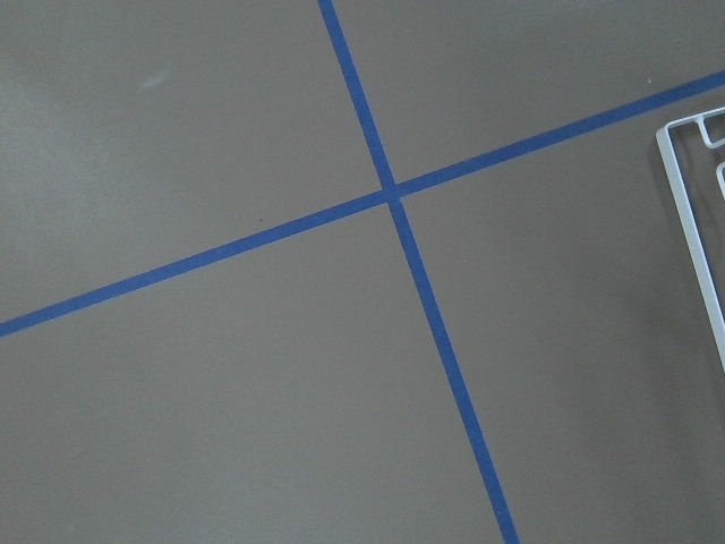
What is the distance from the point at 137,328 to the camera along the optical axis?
1.315 feet

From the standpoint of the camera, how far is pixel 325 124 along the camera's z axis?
0.396m

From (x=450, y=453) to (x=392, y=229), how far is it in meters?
0.168

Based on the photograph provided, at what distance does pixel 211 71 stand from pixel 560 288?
0.308m

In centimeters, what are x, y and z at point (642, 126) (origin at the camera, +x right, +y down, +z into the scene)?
(20.1, -10.6, 37.7)

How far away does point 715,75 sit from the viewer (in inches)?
14.78

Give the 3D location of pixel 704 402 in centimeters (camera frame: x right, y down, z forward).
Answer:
(23.9, 9.0, 36.6)

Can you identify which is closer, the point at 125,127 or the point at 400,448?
the point at 400,448

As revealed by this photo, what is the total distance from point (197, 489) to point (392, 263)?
222mm

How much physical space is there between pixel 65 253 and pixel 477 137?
32.6 centimetres

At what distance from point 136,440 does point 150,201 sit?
0.182m

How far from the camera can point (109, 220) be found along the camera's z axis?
15.96 inches

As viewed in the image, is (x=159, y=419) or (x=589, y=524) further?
(x=159, y=419)

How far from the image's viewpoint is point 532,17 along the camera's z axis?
38.7cm

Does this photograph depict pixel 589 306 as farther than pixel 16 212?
No

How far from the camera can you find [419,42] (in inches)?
15.47

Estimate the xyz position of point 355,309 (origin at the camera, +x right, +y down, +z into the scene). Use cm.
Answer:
(-0.5, 2.6, 38.8)

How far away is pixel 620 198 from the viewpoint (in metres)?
0.376

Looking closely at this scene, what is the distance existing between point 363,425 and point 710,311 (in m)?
0.257

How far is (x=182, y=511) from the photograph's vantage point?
392mm

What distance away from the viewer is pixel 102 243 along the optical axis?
405 mm
